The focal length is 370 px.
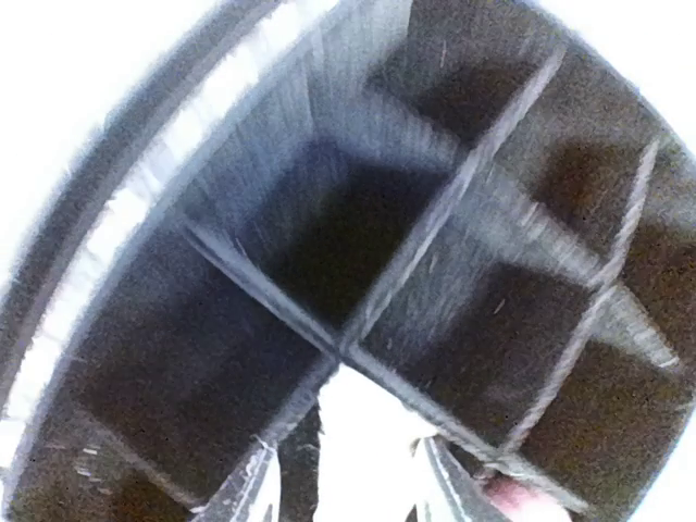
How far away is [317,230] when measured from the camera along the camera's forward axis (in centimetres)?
18.0

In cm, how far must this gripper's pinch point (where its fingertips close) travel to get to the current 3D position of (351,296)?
9.4

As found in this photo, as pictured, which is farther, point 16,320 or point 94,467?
point 94,467

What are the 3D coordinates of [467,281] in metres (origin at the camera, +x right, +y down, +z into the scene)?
(0.065, 0.009, 0.182)

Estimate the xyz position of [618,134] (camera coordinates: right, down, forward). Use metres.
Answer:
(0.147, -0.068, 0.151)

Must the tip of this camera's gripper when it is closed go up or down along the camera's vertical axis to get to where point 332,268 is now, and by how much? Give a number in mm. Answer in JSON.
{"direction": "up", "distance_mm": 49}

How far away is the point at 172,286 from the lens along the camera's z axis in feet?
0.485

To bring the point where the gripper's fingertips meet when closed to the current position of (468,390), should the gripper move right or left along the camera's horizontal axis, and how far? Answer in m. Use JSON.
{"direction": "right", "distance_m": 0.064}

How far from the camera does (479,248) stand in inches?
7.20

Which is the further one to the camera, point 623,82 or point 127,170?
point 623,82

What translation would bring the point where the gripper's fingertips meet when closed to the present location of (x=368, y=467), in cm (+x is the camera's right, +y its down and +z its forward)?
(1.0, 3.2, 4.8)

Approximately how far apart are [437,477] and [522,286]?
0.454 ft

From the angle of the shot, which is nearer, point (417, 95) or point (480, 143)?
point (480, 143)

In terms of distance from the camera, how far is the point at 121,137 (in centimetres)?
9.8

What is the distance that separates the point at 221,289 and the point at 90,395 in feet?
0.263

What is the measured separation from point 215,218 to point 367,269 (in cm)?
7.4

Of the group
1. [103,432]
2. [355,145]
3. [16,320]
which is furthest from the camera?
[355,145]

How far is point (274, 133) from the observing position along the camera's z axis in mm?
146

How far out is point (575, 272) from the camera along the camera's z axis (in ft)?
0.444

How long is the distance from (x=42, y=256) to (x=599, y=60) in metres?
0.238

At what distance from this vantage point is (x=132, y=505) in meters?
0.167

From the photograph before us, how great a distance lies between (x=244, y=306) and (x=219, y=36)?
0.121 metres

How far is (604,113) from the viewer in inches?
5.82

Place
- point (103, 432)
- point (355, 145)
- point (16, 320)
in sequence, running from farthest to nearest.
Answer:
point (355, 145) → point (103, 432) → point (16, 320)

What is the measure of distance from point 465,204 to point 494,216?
1.4cm

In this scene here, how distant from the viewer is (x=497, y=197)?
0.134 meters

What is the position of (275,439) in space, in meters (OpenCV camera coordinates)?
(-0.023, 0.064, 0.124)
